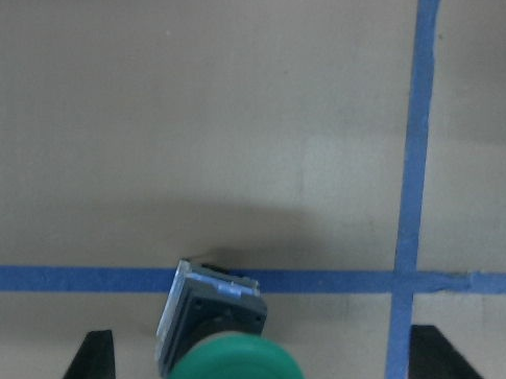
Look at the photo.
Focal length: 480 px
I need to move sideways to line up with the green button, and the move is 0.3 inches left.
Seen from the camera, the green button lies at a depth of 5.5 inches.
